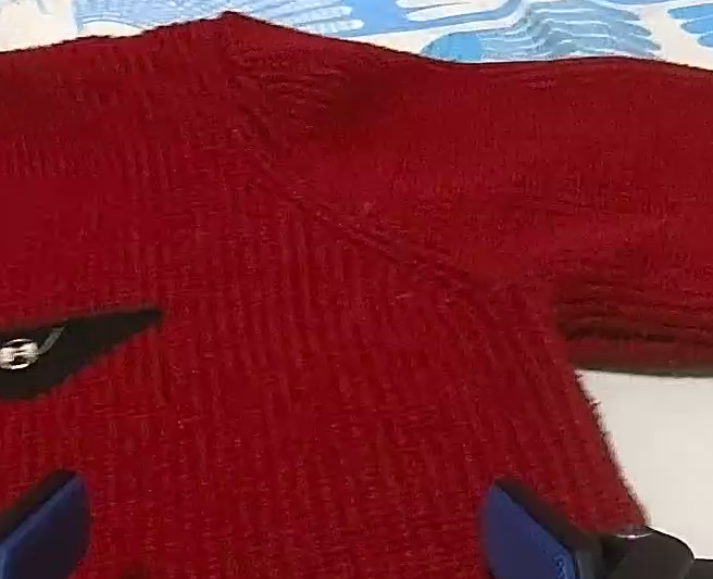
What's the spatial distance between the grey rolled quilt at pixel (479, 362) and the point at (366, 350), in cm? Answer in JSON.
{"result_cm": null}
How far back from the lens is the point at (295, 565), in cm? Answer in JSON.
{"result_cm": 18.8}
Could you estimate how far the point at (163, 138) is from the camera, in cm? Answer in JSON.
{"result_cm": 29.2}
